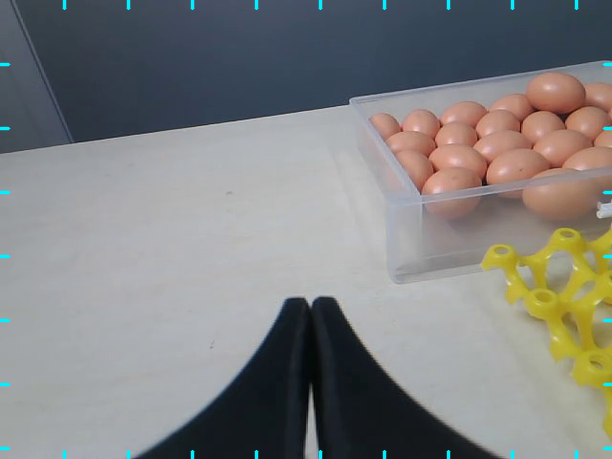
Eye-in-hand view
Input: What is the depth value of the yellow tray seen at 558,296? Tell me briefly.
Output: Somewhere near 292 mm.
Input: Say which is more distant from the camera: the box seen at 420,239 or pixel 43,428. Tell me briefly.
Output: The box seen at 420,239 sits farther back.
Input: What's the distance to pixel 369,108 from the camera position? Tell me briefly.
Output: Around 508 mm.
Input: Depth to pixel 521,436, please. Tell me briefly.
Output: 254 mm, roughly.
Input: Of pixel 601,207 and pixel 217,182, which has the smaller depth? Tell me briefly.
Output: Pixel 601,207 is closest.
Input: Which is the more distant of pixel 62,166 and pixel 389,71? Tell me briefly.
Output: Farther: pixel 389,71
